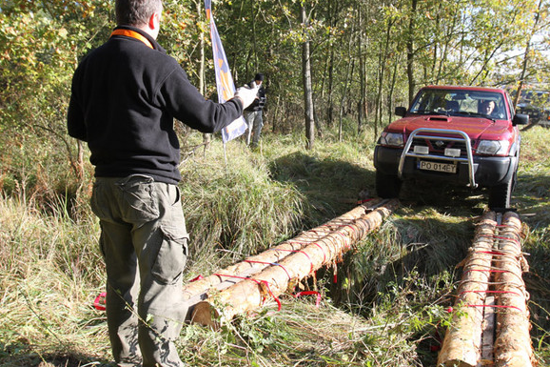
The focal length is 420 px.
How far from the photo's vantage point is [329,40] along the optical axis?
9518 millimetres

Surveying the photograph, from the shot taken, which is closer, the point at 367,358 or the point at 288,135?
the point at 367,358

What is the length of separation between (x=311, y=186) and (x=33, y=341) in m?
4.95

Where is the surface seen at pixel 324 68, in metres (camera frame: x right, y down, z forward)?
(1.89, -4.41, 15.82)

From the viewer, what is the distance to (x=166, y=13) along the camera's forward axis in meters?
5.42

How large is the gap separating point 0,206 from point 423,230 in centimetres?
469

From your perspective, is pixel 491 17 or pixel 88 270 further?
pixel 491 17

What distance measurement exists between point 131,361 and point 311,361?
1.04 meters

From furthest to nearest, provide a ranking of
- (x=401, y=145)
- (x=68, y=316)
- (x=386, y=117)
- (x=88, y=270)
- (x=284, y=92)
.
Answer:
(x=386, y=117) → (x=284, y=92) → (x=401, y=145) → (x=88, y=270) → (x=68, y=316)

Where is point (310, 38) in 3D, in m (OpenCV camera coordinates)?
(0.80, -3.21, 9.15)

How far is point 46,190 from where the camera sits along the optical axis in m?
5.45

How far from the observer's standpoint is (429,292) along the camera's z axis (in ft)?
13.0

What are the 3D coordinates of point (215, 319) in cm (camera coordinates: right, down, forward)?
(-39, 89, 277)

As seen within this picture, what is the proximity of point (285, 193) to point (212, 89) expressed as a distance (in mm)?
4188

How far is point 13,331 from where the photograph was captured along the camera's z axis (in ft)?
9.40

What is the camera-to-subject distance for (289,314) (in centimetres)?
325

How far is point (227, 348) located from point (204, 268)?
75.2 inches

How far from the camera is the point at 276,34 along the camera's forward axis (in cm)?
1323

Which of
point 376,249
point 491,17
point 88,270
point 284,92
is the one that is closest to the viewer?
point 88,270

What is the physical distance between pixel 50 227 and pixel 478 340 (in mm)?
3948

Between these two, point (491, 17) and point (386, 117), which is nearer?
point (491, 17)

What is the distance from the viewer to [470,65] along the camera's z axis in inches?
417

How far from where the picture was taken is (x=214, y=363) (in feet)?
8.33
